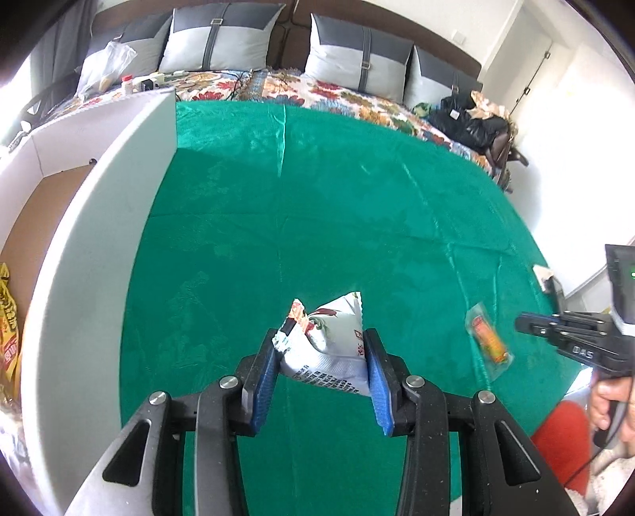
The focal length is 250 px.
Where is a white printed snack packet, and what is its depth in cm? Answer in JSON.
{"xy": [329, 357], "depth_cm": 9.0}
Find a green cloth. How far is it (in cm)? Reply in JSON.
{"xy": [317, 198], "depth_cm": 29.6}
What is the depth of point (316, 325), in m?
0.094
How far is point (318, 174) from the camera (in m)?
0.326
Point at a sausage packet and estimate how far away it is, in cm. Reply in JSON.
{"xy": [489, 339], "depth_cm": 22.7}
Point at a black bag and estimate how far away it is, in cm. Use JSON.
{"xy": [468, 118], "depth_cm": 95.7}
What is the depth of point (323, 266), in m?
0.242
